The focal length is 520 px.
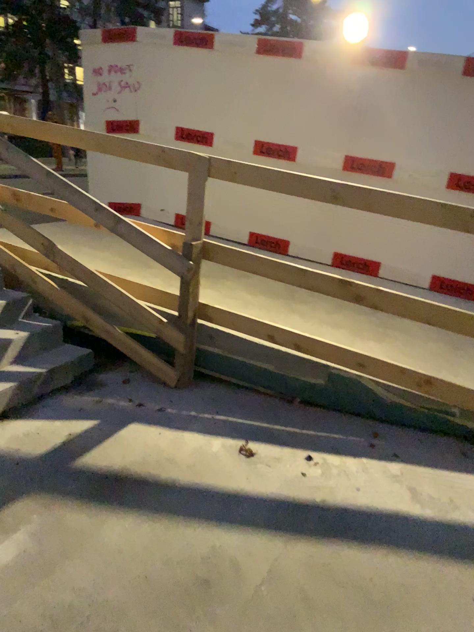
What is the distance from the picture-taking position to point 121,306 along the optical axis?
3592mm

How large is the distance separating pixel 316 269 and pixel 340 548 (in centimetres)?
156

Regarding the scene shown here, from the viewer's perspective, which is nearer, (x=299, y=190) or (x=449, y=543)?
(x=449, y=543)

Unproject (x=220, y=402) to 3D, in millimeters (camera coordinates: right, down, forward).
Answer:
(-103, 591, 3307)

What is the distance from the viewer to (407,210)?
277 centimetres

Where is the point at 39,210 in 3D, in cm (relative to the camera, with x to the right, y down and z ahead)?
(-156, -79, 413)

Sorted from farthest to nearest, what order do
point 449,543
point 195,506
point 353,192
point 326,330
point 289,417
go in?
point 326,330 → point 289,417 → point 353,192 → point 195,506 → point 449,543

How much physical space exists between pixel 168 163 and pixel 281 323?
137 centimetres

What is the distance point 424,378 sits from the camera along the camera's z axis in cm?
296

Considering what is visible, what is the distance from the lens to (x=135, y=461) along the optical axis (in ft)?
8.88

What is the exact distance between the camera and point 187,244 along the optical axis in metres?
3.37

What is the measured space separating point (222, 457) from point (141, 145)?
199 centimetres

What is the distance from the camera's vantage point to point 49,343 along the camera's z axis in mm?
3758

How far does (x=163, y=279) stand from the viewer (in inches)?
164

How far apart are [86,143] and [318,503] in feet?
8.71

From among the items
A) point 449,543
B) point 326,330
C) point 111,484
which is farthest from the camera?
point 326,330

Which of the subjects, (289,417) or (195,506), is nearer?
(195,506)

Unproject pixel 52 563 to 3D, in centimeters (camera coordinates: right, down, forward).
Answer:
(-71, 98, 203)

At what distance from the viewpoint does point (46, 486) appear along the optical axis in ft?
8.15

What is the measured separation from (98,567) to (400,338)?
254 cm

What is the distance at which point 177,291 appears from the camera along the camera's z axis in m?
3.50

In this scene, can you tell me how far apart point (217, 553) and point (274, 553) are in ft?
0.74

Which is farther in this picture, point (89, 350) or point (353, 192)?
point (89, 350)
